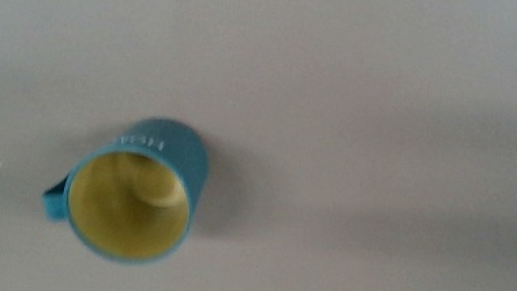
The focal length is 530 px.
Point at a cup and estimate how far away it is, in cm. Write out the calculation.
Pixel: (127, 200)
Opposite edges: (84, 243), (200, 140)
Size in pixels = √((200 − 84)² + (243 − 140)²) = 155 px
Actual size ≈ 11.6 cm
Distance from the camera = focal length × actual size / size in pixels = 530 × 11.6 / 155 = 39.7 cm
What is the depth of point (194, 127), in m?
0.422
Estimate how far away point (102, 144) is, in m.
0.429
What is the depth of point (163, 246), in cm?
35.9
